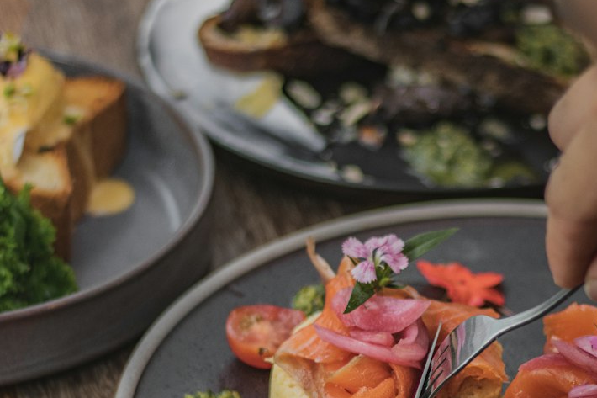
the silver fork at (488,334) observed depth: 62.1 cm
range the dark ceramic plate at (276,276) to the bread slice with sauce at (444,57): 21.2 cm
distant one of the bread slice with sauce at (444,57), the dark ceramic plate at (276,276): The bread slice with sauce
